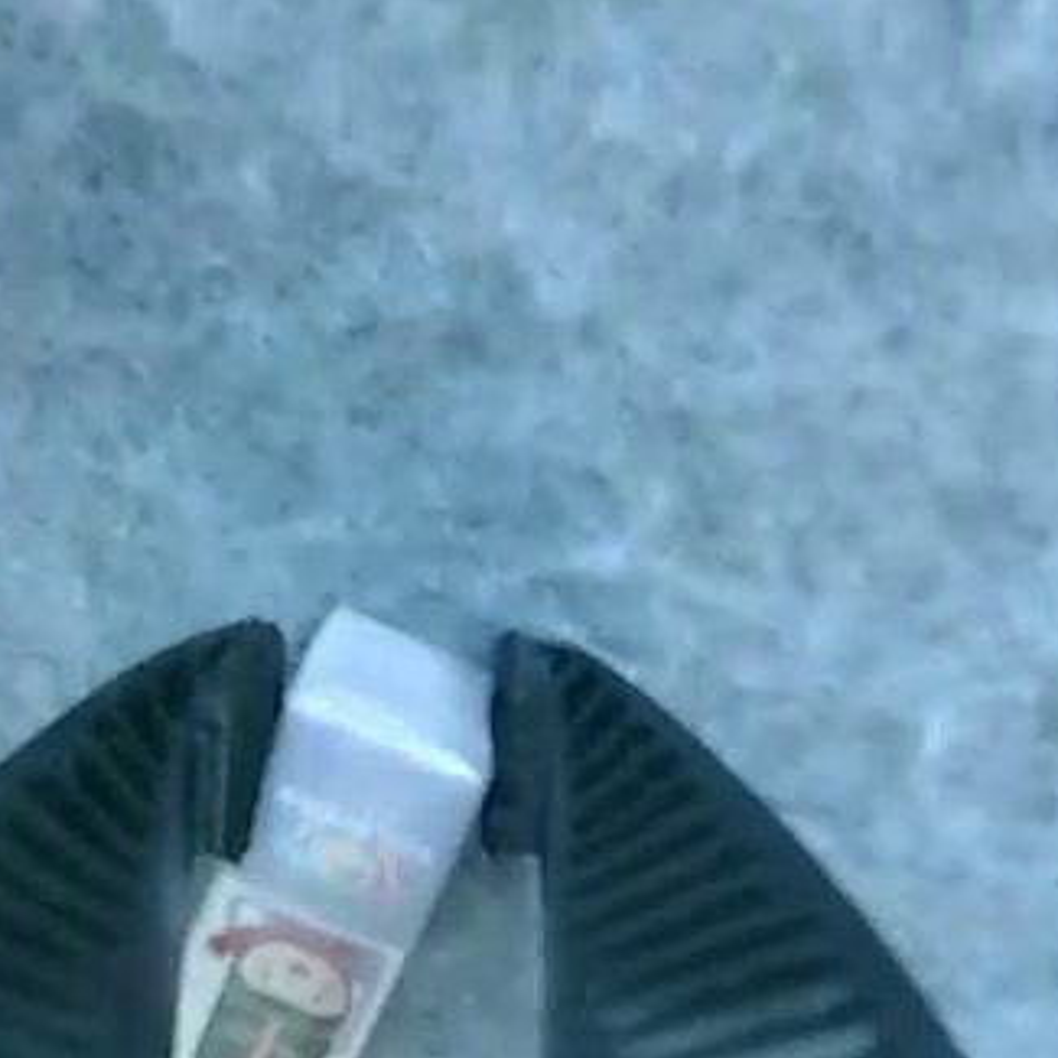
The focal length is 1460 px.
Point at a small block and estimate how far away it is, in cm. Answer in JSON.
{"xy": [330, 890], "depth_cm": 11.7}
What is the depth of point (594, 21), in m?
0.114
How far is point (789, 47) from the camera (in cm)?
11.1
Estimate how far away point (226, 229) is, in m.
0.126
